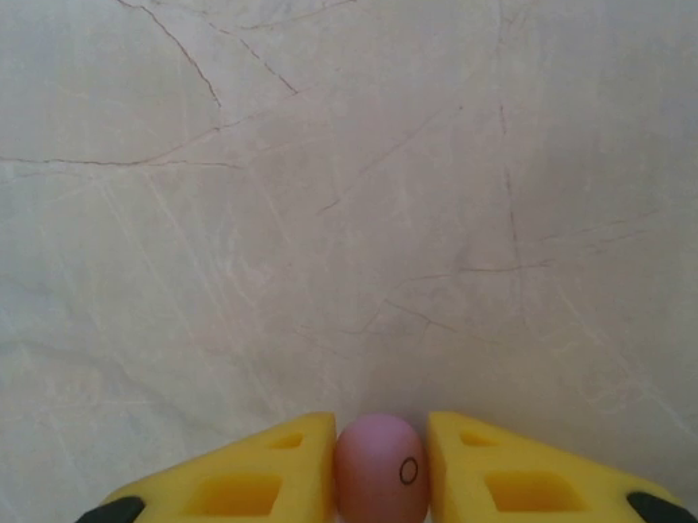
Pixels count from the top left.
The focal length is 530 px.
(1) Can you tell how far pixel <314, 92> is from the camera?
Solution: Approximately 0.10 m.
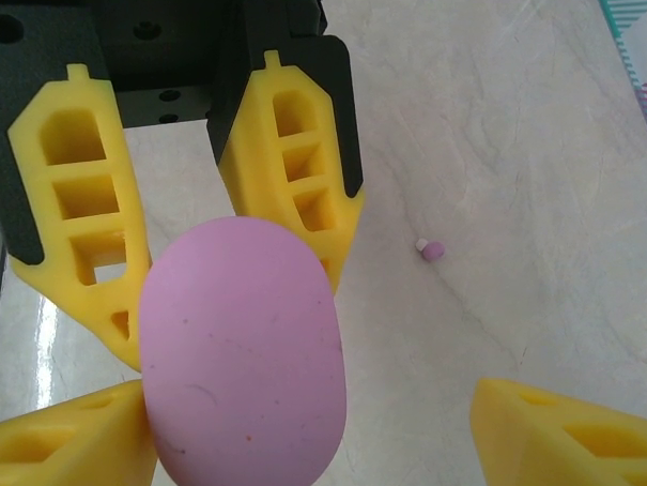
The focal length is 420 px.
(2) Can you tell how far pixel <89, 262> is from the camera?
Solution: Approximately 0.09 m.
